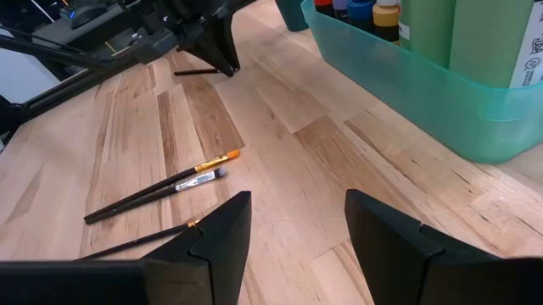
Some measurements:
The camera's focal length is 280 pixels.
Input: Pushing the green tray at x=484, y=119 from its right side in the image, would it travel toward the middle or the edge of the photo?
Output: the middle
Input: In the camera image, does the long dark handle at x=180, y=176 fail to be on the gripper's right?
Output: yes
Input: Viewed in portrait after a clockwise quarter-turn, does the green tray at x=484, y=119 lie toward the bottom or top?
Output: bottom
